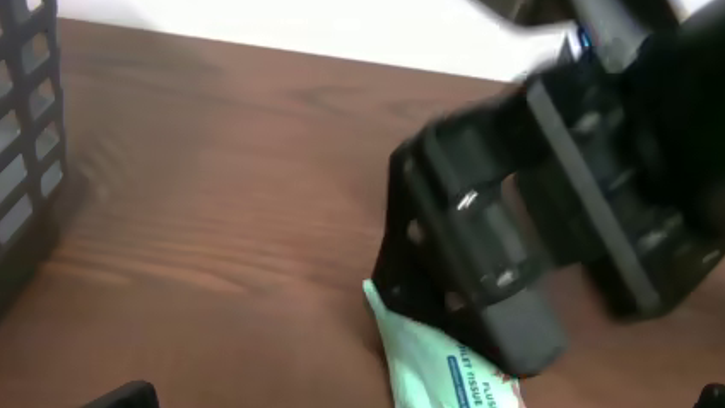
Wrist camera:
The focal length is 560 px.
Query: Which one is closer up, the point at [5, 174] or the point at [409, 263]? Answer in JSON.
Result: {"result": "point at [409, 263]"}
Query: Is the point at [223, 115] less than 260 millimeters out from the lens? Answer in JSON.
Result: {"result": false}
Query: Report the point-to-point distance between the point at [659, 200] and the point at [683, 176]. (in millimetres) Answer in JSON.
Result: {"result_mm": 8}
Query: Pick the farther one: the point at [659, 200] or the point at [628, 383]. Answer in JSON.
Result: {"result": "point at [628, 383]"}
